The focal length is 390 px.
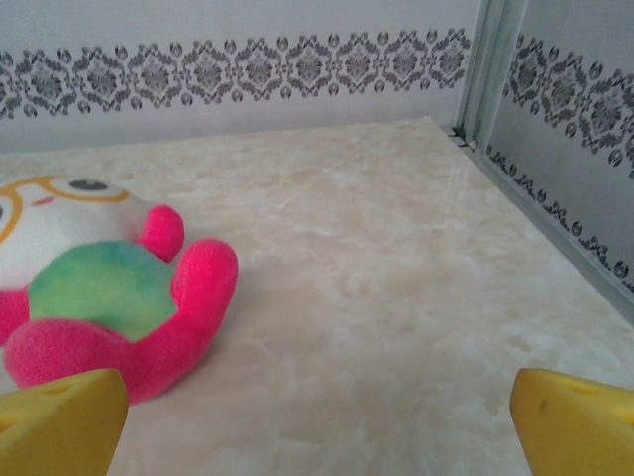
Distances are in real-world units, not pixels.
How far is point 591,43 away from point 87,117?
534mm

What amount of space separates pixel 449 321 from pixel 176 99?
1.306 ft

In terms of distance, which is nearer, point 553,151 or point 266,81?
point 553,151

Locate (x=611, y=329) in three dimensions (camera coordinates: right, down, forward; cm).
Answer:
(19.0, 5.6, 24.9)

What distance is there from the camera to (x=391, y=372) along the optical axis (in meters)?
0.229

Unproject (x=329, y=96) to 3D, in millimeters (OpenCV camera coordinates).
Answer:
(15, -184, 491)

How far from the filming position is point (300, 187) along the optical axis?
38.8cm

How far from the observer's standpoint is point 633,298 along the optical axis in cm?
29.0

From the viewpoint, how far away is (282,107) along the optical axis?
0.491 meters

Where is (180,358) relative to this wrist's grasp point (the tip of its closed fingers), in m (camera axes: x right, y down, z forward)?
(-0.072, 0.026, 0.110)

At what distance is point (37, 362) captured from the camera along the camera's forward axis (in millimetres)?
148

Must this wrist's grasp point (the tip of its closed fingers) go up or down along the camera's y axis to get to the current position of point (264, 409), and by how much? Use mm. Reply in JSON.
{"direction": "down", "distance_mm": 56}

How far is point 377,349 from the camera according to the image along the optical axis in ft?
0.792

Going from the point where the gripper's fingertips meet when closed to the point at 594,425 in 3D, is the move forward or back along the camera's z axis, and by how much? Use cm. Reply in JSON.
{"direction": "back", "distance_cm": 2.6}

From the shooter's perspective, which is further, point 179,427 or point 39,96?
point 39,96

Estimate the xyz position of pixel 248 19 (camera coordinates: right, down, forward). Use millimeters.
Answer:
(-76, -246, 427)

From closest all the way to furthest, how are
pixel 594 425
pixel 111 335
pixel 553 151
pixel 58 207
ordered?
pixel 594 425, pixel 111 335, pixel 58 207, pixel 553 151

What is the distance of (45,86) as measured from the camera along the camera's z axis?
43.4 centimetres

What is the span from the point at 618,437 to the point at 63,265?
0.235 m

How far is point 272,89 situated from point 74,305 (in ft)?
1.196

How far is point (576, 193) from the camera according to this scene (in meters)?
0.381

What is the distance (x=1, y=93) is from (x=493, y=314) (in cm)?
54.5

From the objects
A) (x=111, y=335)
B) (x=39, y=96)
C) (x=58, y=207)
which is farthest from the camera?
(x=39, y=96)

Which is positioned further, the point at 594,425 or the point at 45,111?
the point at 45,111

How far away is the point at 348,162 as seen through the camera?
0.426 meters

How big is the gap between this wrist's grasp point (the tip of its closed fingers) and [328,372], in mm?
143

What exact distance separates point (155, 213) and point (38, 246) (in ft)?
0.219
